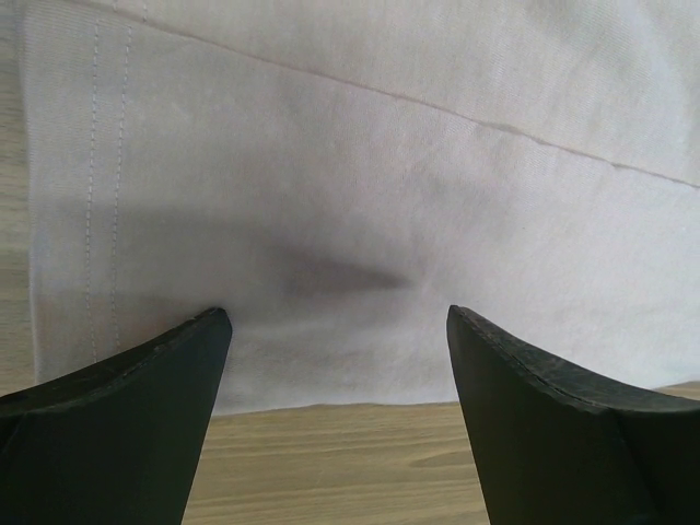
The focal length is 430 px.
**Question:** depth of the surface at (126, 473)
Give it in cm.
**Answer:** It's about 8.6cm away.

**Question:** how far away is the surface at (513, 60) from the surface at (97, 26)
Give it in cm.
**Answer:** 12.6cm

**Question:** Which is nearer to the camera, would you say: the surface at (421, 124) or the surface at (97, 26)?
**Answer:** the surface at (97, 26)

**Question:** Please tell me the depth of the surface at (249, 207) as seen from the camera. Give it in cm.
**Answer:** 13.8cm.

